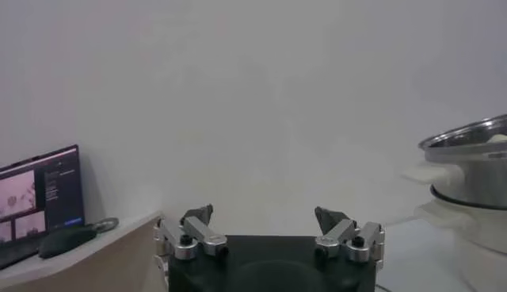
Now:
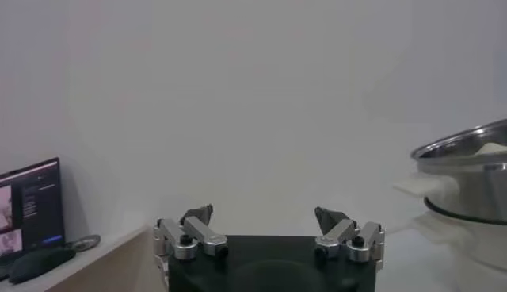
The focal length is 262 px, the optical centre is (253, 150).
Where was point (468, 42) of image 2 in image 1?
[483, 34]
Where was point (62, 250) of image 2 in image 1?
[83, 230]
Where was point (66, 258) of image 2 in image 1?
[88, 237]
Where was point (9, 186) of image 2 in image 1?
[32, 171]
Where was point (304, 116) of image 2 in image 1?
[315, 107]
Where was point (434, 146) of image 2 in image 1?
[442, 137]
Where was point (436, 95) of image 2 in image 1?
[447, 88]
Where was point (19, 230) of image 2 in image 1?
[42, 212]
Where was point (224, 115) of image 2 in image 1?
[236, 105]
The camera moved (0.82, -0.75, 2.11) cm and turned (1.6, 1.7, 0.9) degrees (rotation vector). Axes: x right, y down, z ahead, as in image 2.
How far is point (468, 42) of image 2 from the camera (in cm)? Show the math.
Match in image 1: (483, 34)
Lens distortion: small
Corrected for the turn = (483, 34) rotated by (-1.6, -1.7, -0.9) degrees = (465, 42)
Shift in x = 465 − 468 = -3 px, too small to triangulate
Depth ≈ 65.2 cm
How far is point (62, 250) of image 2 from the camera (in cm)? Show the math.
Match in image 1: (83, 230)
Lens distortion: small
Corrected for the turn = (83, 230) rotated by (-1.6, -1.7, -0.9) degrees = (71, 243)
Shift in x = 71 − 62 = 9 px, too small to triangulate
Depth ≈ 53.5 cm
